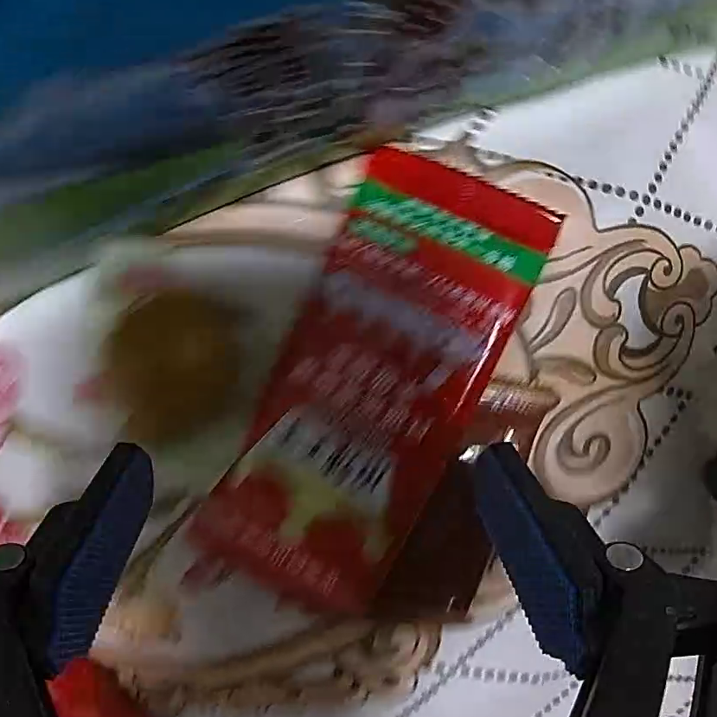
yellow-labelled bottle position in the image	yellow-labelled bottle not visible
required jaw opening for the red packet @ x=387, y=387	5.5 cm
